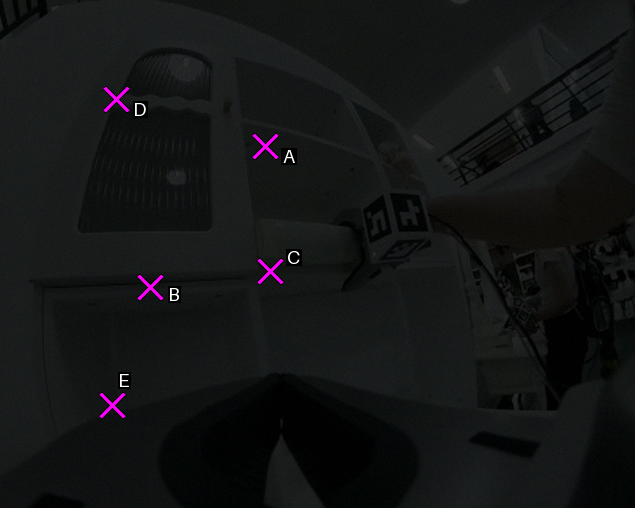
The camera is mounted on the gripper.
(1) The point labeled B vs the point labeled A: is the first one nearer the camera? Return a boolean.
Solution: True
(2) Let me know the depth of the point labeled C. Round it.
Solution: Approx. 29 cm.
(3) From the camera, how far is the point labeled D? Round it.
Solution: Approx. 22 cm.
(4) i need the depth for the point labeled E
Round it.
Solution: Approx. 22 cm.
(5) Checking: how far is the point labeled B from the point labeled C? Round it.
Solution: Approx. 16 cm.
